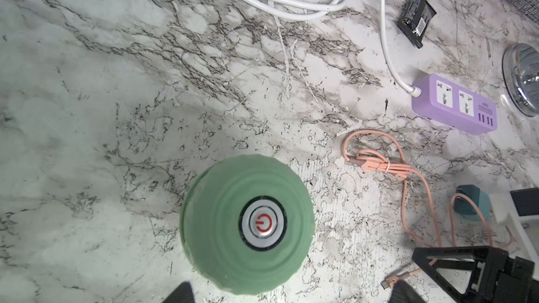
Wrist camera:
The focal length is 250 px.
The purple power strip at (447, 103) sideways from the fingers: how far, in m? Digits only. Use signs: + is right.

0.229

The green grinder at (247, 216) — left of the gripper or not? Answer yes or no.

yes

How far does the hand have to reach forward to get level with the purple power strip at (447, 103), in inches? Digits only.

11.2

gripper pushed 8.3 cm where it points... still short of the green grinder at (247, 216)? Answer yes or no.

no

